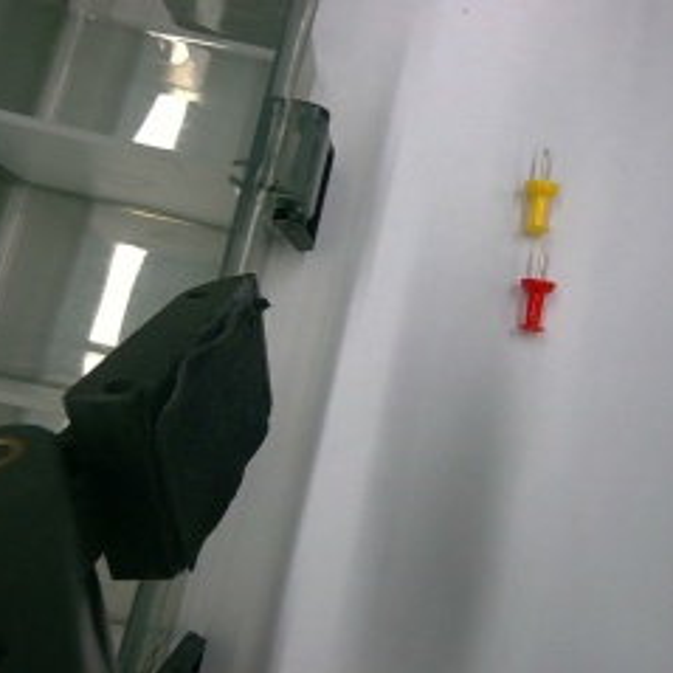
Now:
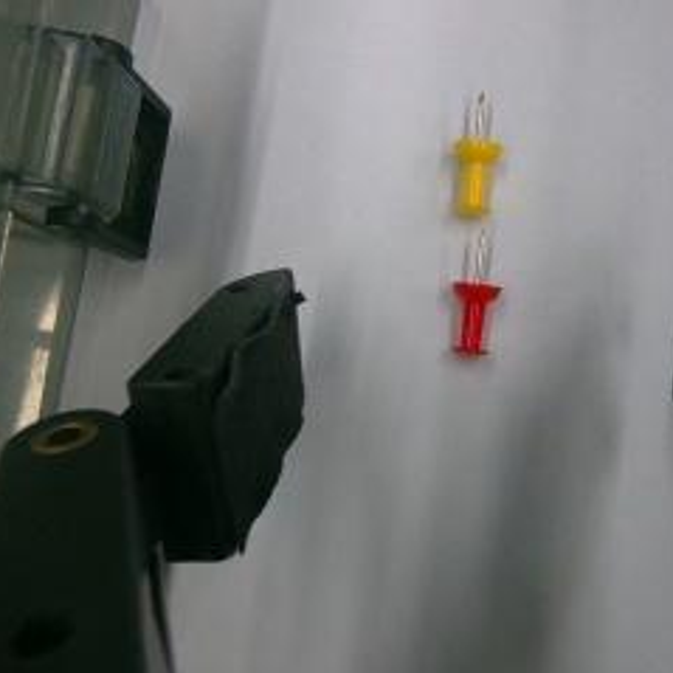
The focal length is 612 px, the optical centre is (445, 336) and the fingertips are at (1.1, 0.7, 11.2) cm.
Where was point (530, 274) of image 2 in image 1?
[577, 277]
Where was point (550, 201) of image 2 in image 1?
[592, 226]
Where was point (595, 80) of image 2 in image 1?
[627, 142]
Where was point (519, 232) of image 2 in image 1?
[569, 246]
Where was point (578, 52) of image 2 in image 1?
[615, 122]
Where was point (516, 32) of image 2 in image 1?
[571, 107]
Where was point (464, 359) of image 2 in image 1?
[527, 335]
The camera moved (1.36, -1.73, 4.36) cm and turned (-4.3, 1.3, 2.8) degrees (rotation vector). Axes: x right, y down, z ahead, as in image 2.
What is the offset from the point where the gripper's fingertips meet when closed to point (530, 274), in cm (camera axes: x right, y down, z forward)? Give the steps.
In image 1: (577, 277)
Lens distortion: small
Without the rotation = (577, 277) rotated by (4.3, -1.3, -2.8) degrees = (560, 225)
Disparity in y = 225 - 274 = -49 px
Pixels from centre = 225 - 336 = -111 px
Depth = (focal length * move down - pixels from centre * move ahead) / disparity = (612 * (-1.73) - (-111) * 4.36) / (-49) = (-1058.76 - (-483.96)) / (-49) = -574.8 / (-49) = 11.7 cm
Right of the camera = (x - centre x) * depth / focal length = (530 - 445) * 11.7 / 612 = 1.6 cm
Down from the camera = (y - centre y) * depth / focal length = (274 - 336) * 11.7 / 612 = -1.2 cm
From the fingertips = (right, down, depth) - fingertips = (1.6, -1.2, 11.7) - (1.1, 0.7, 11.2) = (0.5, -1.9, 0.5) cm
Is that point where the fingertips would close? maybe
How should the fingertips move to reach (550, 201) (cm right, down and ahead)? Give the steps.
In image 1: (592, 226)
Lens distortion: small
Without the rotation = (592, 226) rotated by (4.3, -1.3, -2.8) degrees = (573, 172)
Disparity in y = 172 - 201 = -29 px
Pixels from centre = 172 - 336 = -164 px
Depth = (focal length * move down - pixels from centre * move ahead) / disparity = (612 * (-1.73) - (-164) * 4.36) / (-29) = (-1058.76 - (-715.04)) / (-29) = -343.72 / (-29) = 11.9 cm
Right of the camera = (x - centre x) * depth / focal length = (550 - 445) * 11.9 / 612 = 2.0 cm
Down from the camera = (y - centre y) * depth / focal length = (201 - 336) * 11.9 / 612 = -2.6 cm
From the fingertips = (right, down, depth) - fingertips = (2.0, -2.6, 11.9) - (1.1, 0.7, 11.2) = (0.9, -3.3, 0.7) cm
Is that point where the fingertips would close? no
